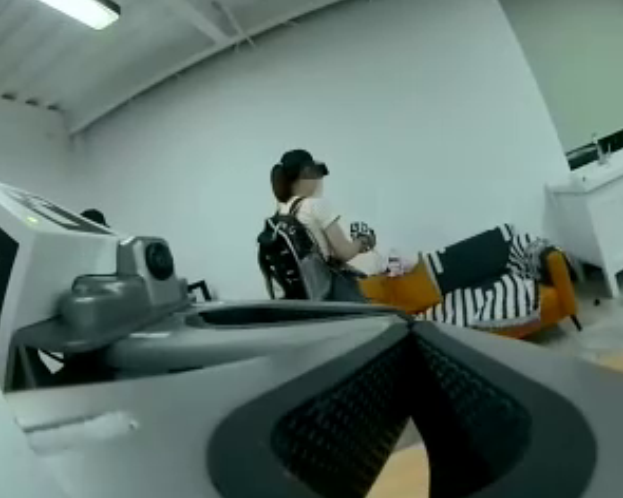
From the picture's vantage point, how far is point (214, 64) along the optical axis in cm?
239.3

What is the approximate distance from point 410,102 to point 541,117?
3.251ft

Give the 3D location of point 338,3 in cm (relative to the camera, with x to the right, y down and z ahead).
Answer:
(9.9, -185.3, 202.5)

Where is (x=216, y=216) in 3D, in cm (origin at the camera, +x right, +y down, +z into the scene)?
(-73.7, -23.6, 257.4)

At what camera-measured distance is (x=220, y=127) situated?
2453 millimetres

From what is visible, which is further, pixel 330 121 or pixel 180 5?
pixel 330 121

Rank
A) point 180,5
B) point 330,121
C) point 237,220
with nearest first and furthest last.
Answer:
point 180,5 → point 330,121 → point 237,220

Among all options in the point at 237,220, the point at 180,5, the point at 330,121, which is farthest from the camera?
the point at 237,220

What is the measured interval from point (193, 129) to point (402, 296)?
2030mm

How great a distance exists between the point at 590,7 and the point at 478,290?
8.691ft

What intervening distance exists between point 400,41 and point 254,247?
1889mm

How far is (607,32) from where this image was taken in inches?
59.56

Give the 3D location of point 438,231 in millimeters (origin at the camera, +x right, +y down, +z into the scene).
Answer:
(864, -104, 2115)

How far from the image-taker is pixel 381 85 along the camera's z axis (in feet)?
6.73

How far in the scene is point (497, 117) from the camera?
1.84m

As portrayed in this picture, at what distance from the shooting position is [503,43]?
1.72 meters

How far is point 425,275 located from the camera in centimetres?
203.8

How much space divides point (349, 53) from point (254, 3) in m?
0.84

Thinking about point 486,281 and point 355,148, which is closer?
point 486,281

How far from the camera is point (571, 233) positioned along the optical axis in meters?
1.70

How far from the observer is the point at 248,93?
92.41 inches

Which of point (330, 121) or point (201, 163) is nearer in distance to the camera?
point (330, 121)

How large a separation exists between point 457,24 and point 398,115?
86.0 cm
